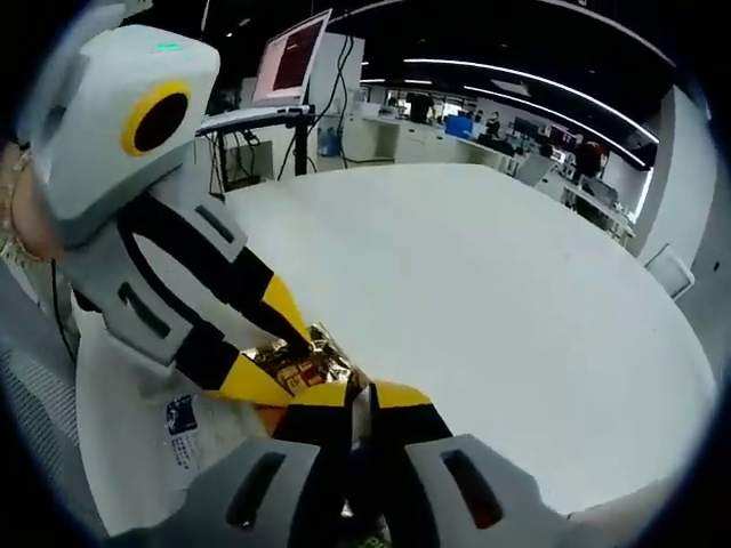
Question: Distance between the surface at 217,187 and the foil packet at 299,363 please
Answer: around 176 centimeters

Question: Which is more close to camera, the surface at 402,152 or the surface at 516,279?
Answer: the surface at 516,279

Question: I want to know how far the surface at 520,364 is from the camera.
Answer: around 14 centimeters

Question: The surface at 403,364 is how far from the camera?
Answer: around 14 centimeters

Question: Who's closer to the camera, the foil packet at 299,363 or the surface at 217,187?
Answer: the foil packet at 299,363

